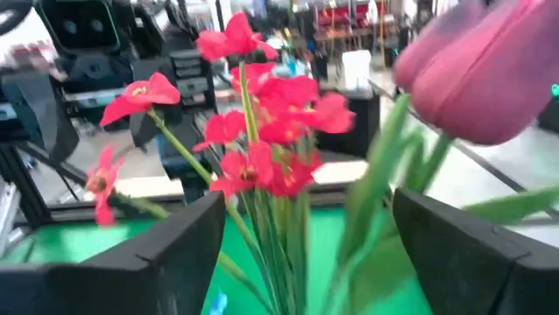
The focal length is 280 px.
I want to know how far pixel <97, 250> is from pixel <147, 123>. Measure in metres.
0.450 m

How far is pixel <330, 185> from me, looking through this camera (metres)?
0.584 m

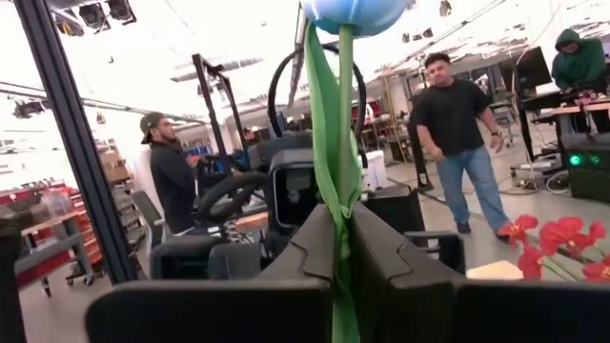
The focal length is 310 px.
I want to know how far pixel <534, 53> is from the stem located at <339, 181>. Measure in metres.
4.142 m

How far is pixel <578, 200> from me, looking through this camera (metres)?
2.803 m

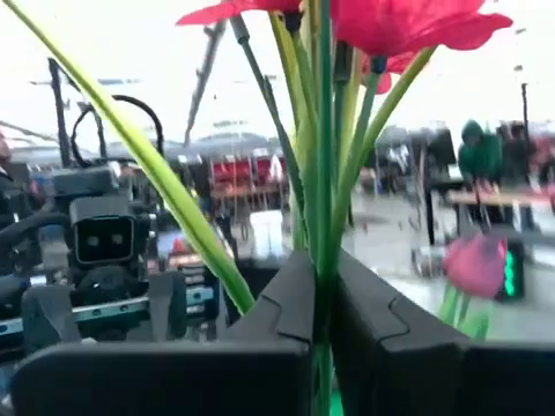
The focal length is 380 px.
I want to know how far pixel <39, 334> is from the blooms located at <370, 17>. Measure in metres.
0.286 m

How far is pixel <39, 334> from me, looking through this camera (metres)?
0.256 m

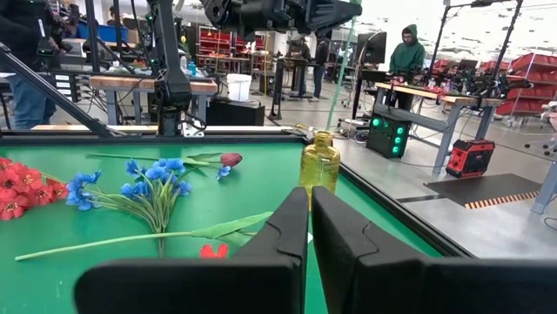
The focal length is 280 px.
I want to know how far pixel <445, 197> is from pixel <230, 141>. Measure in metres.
2.494 m

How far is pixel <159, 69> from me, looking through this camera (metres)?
0.659 m

